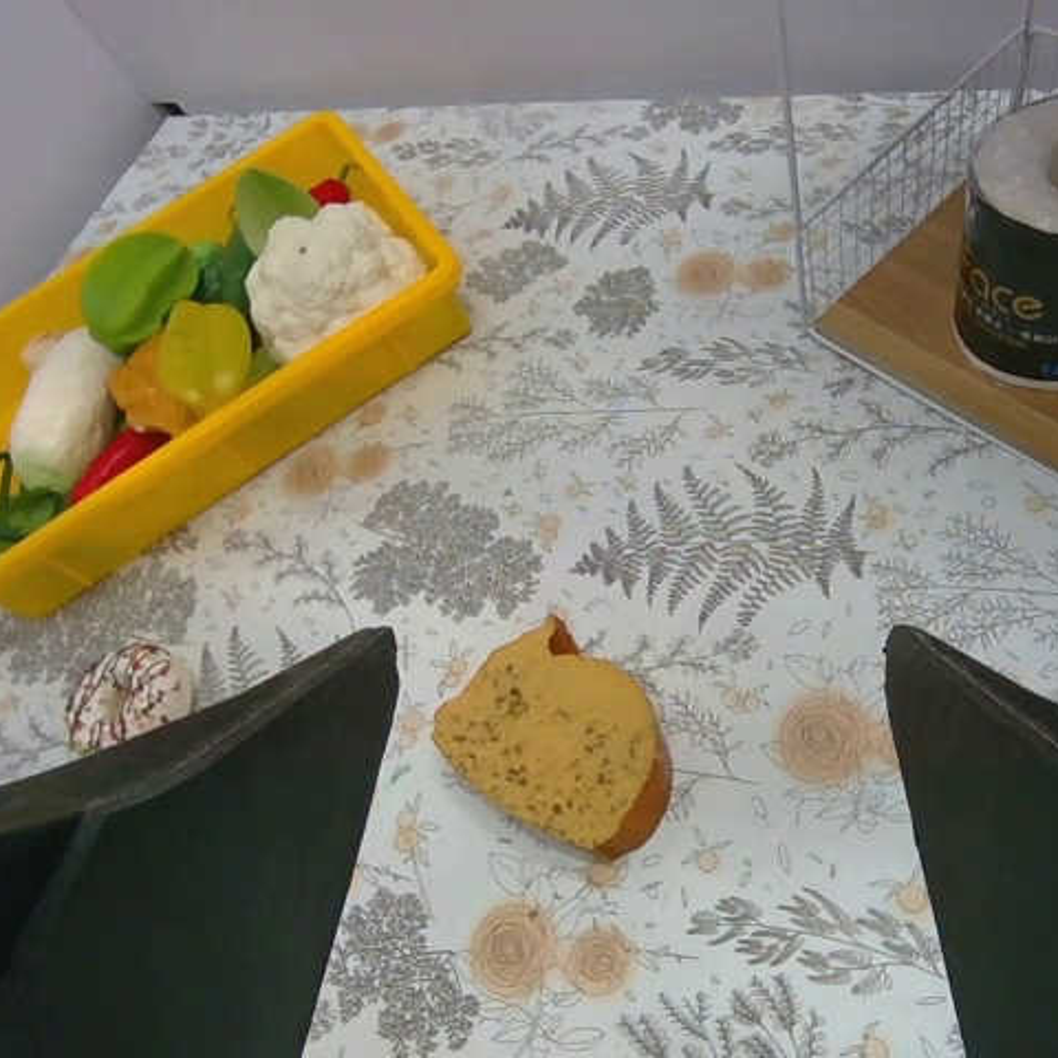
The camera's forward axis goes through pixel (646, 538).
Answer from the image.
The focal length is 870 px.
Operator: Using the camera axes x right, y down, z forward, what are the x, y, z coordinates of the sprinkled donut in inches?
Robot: (-10.9, 3.2, 18.5)
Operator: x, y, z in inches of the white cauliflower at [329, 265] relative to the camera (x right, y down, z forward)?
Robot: (-7.6, -6.5, 20.6)
